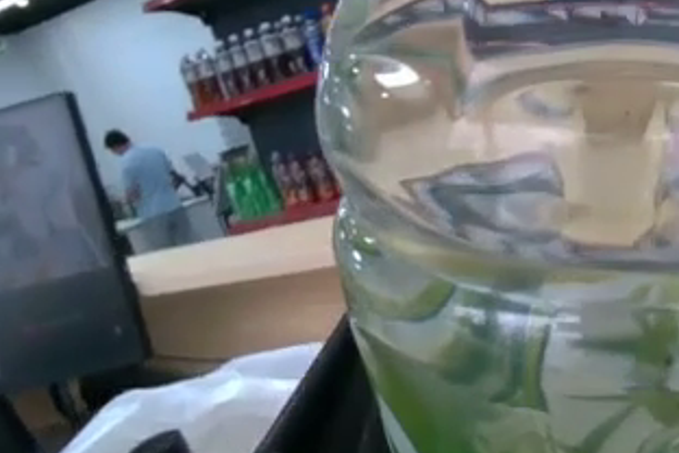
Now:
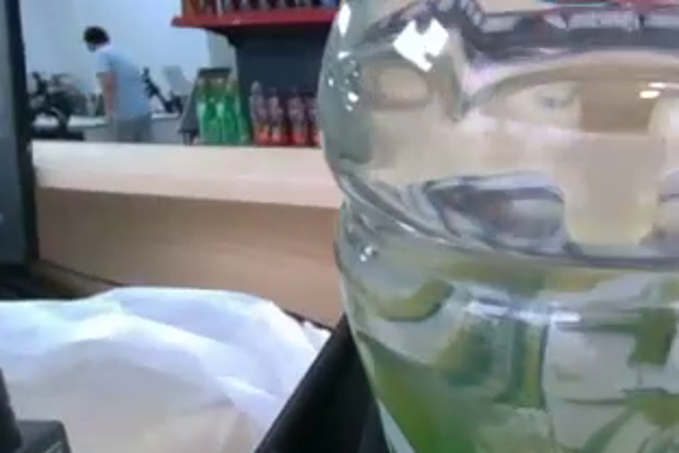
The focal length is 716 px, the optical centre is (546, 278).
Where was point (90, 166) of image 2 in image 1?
[171, 271]
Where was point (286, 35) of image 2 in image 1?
[291, 104]
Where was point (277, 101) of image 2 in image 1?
[297, 165]
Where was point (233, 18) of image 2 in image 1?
[241, 99]
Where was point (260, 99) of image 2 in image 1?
[281, 167]
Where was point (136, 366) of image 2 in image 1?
[260, 415]
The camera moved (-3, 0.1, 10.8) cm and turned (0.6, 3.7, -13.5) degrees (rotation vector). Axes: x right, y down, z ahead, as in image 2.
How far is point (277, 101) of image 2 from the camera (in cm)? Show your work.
Same point in image 1: (297, 165)
Lens distortion: small
With the camera's turn undone = (297, 165) rotated by (-0.6, -3.7, 13.5) degrees = (278, 108)
Shift in y = 108 − 101 = 7 px, too small to triangulate
Depth by eye ≈ 233.1 cm
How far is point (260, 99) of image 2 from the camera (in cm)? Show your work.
Same point in image 1: (281, 167)
Lens distortion: small
With the camera's turn undone = (281, 167) rotated by (-0.6, -3.7, 13.5) degrees = (262, 106)
Shift in y = 106 − 99 = 7 px, too small to triangulate
Depth by eye ≈ 234.2 cm
